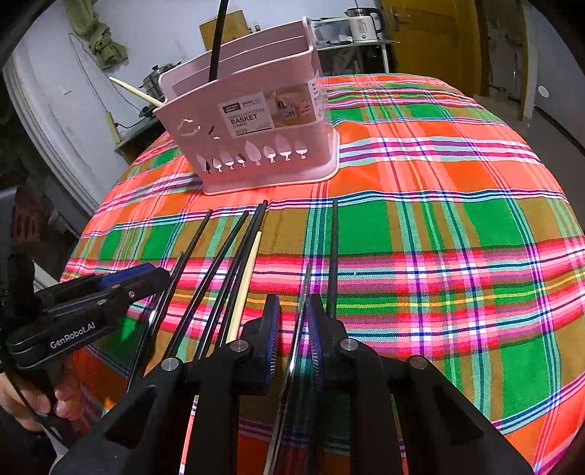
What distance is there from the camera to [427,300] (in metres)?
0.108

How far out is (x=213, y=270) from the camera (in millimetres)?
163

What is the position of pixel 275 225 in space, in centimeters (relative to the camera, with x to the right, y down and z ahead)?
(-1.3, -0.9, 17.2)

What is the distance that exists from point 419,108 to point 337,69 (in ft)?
4.677

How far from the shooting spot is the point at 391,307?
11.2 centimetres

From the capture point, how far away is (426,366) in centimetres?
6.0

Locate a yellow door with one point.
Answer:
(433, 34)

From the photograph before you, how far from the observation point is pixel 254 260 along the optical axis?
156 millimetres

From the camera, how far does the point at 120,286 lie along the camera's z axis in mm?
124

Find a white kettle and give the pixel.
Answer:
(362,23)

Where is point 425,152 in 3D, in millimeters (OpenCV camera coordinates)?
(125, -81, 177)

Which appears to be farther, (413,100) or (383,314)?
(413,100)

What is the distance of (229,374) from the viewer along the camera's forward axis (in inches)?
2.41

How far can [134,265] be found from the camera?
7.86 inches

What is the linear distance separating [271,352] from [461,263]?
0.395ft

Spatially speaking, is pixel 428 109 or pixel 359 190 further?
pixel 428 109

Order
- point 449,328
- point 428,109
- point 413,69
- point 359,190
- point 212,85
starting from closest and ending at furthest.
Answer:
point 449,328 < point 212,85 < point 359,190 < point 428,109 < point 413,69

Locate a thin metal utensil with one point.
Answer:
(303,292)

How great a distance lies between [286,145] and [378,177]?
80 millimetres

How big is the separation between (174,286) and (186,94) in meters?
0.155
